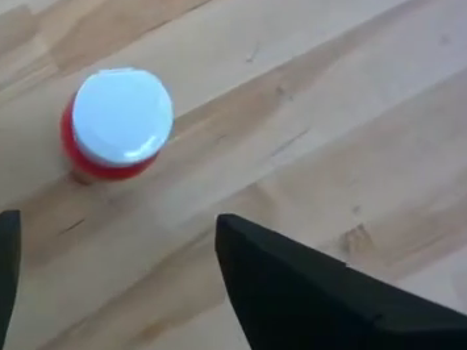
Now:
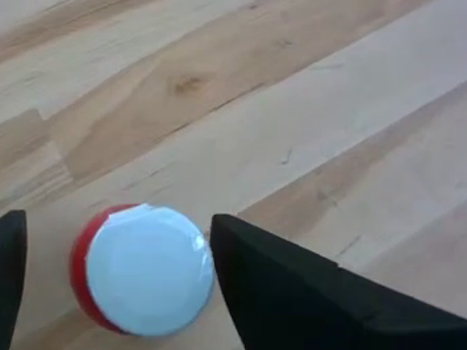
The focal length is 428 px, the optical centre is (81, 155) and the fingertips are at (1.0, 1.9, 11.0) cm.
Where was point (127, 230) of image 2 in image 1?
[110, 81]
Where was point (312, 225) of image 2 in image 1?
[270, 116]
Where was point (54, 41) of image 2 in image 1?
out of view
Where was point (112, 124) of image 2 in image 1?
[95, 20]
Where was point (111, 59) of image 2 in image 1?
out of view
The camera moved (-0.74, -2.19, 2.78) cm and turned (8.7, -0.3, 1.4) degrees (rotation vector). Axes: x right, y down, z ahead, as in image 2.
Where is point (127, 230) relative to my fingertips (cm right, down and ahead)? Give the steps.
Same point in image 1: (110, 81)
Lens distortion: small
Without the rotation = (110, 81) rotated by (-8.7, 0.3, -1.4) degrees = (111, 146)
Disparity in y = 146 - 230 = -84 px
Pixels from centre = 146 - 155 = -9 px
Depth = (focal length · move down - pixels from centre · move ahead) / disparity = (428 · (-2.19) - (-9) · 2.78) / (-84) = (-937.32 - (-25.02)) / (-84) = -912.3 / (-84) = 10.9 cm
Right of the camera = (x - centre x) · depth / focal length = (127 - 81) · 10.9 / 428 = 1.2 cm
Down from the camera = (y - centre y) · depth / focal length = (230 - 155) · 10.9 / 428 = 1.9 cm
Offset = (right, down, depth) - fingertips = (1.2, 1.9, 10.9) - (1.0, 1.9, 11.0) = (0.2, 0.0, -0.1) cm
Between the fingers? yes
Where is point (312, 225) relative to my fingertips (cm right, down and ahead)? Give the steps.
Same point in image 1: (270, 116)
Lens distortion: small
Without the rotation = (270, 116) rotated by (-8.7, 0.3, -1.4) degrees = (272, 176)
Disparity in y = 176 - 225 = -49 px
Pixels from centre = 176 - 155 = 21 px
Depth = (focal length · move down - pixels from centre · move ahead) / disparity = (428 · (-2.19) - 21 · 2.78) / (-49) = (-937.32 - 58.38) / (-49) = -995.7 / (-49) = 20.3 cm
Right of the camera ≈ 11.1 cm
Down from the camera ≈ 3.4 cm
Offset = (right, down, depth) - fingertips = (11.1, 3.4, 20.3) - (1.0, 1.9, 11.0) = (10.1, 1.5, 9.3) cm
Between the fingers? no
